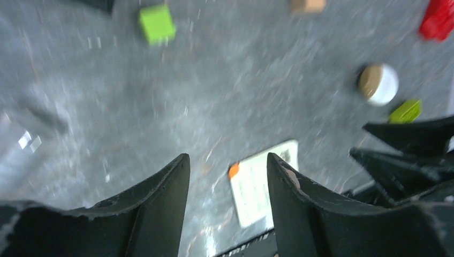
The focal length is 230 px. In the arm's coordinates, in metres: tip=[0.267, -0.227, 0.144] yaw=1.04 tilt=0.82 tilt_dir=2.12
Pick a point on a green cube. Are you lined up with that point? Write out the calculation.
Green cube: at (155, 17)
Spot straight below the gripper: (177, 128)
Gap right in the image ≈ -0.024 m
Gap up in the image ≈ 0.106 m
Image right, in the arm's axes = (cos(yaw), sin(yaw)) = (cos(1.04), sin(1.04)) = (0.506, 0.862)
Image up, in the arm's axes = (-sin(yaw), cos(yaw)) = (-0.862, 0.506)
Move = gap right × image right + gap up × image up = -0.024 × (0.506, 0.862) + 0.106 × (-0.862, 0.506) = (-0.104, 0.033) m
Goal = tip + move = (0.267, -0.227) + (-0.104, 0.033) = (0.163, -0.194) m
Length of the move = √((-0.104)² + 0.033²) = 0.109 m
Lined up (within 0.02 m)? 0.109 ≥ 0.02, so no
